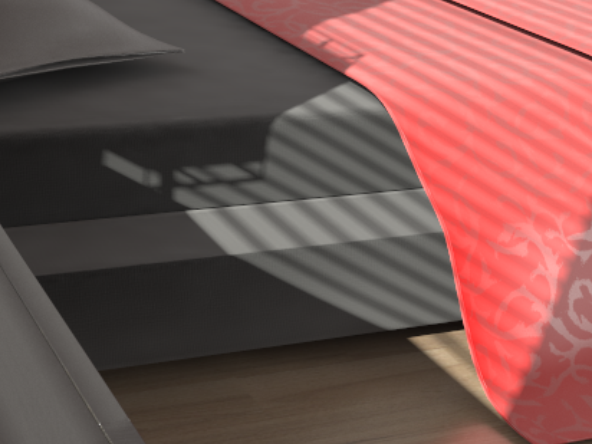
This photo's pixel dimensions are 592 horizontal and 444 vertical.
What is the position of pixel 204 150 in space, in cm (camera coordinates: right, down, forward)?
(-12, -10, 170)

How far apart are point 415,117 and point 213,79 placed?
0.31m

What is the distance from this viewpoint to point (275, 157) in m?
1.76

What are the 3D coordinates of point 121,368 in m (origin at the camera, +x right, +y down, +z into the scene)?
(-0.23, 0.19, 1.68)

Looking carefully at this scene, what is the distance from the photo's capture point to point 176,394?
163 centimetres

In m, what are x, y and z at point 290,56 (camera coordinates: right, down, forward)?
(-0.01, -0.26, 2.04)

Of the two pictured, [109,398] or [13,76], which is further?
[13,76]

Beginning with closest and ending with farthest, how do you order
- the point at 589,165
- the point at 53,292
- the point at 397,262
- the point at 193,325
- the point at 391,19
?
the point at 53,292 < the point at 193,325 < the point at 397,262 < the point at 589,165 < the point at 391,19

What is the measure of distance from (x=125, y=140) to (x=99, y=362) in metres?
0.29

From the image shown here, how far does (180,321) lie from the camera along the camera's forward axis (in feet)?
5.19

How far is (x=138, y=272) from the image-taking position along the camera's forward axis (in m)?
1.54

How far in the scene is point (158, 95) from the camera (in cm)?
178

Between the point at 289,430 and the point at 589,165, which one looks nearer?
the point at 289,430

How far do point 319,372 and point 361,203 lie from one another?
249mm

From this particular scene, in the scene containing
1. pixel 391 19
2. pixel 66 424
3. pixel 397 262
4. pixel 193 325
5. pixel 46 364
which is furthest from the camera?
pixel 391 19

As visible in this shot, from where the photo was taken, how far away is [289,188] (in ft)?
5.87

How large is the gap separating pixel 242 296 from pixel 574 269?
473mm

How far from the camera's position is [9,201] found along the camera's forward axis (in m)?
1.60

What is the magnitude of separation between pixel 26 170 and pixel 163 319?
10.2 inches

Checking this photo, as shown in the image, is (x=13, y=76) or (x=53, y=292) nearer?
(x=53, y=292)

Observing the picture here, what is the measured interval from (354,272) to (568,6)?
89 cm

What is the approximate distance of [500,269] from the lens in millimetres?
1721

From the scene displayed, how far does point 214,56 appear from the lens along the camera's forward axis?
2006 mm
